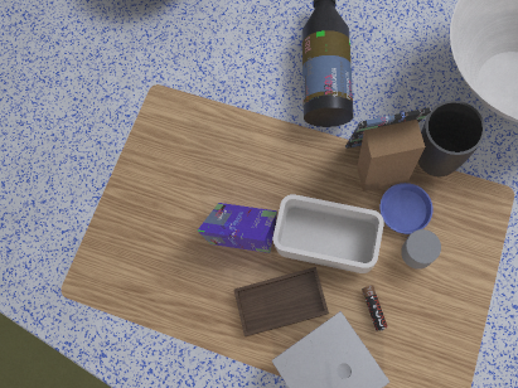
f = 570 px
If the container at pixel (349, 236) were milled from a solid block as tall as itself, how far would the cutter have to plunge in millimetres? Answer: 40 mm
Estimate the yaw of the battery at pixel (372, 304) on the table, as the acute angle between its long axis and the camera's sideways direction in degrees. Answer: 74 deg
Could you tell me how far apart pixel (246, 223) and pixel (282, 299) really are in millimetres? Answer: 100 mm
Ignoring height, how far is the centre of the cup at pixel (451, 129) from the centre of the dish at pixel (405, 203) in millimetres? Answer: 83 mm
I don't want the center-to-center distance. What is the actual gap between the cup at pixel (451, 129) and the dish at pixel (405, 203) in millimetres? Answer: 23 mm
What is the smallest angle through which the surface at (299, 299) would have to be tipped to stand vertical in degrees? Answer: 90 deg
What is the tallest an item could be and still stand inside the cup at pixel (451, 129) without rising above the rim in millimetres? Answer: 94 mm
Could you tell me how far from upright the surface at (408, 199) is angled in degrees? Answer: 90 deg
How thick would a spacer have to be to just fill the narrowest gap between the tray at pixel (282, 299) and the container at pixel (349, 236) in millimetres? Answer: 5 mm
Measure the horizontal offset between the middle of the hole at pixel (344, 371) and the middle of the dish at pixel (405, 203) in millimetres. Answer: 201 mm
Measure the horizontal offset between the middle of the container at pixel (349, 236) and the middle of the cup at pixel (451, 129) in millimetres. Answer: 174 mm
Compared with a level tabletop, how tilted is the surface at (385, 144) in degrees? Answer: 0 deg
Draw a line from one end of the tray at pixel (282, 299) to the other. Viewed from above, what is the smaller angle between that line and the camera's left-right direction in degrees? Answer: 14 deg
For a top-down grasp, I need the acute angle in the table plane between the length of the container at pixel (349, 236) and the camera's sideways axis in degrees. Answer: 13 deg
